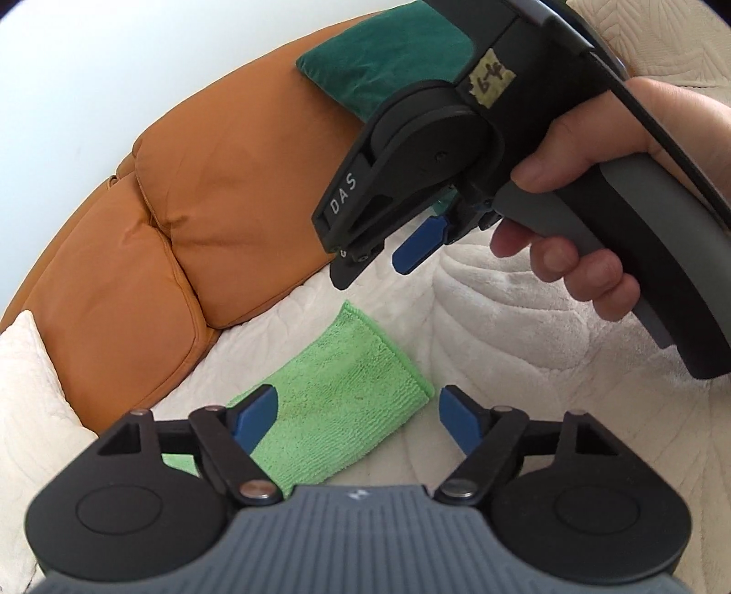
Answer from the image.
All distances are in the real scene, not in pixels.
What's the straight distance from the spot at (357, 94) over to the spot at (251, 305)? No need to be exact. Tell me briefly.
It's about 11 in.
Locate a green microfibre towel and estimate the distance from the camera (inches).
(347, 398), 8 in
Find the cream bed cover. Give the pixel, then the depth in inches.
(526, 329), 7 in
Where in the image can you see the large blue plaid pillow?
I don't see the large blue plaid pillow anywhere in the frame.
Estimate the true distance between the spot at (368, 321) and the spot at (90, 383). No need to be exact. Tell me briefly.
Estimated: 18 in.
